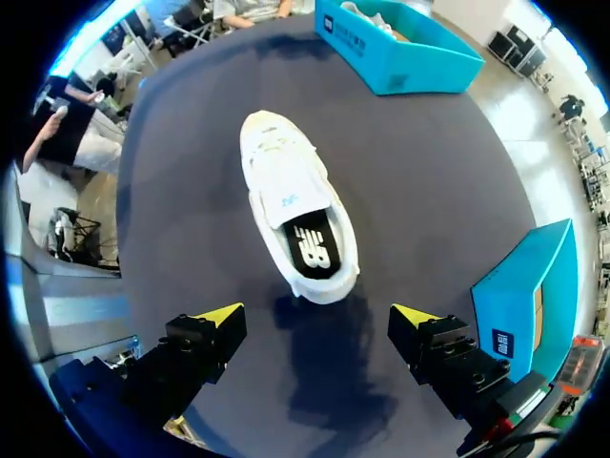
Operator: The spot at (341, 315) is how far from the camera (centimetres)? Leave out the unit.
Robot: 26.7
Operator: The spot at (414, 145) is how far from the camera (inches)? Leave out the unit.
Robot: 12.1
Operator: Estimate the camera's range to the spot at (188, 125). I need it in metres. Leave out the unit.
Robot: 0.317
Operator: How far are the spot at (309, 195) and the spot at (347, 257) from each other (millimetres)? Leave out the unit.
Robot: 69
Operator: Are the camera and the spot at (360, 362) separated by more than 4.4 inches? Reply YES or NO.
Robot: YES
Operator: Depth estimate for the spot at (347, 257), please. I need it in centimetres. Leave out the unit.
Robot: 18.8
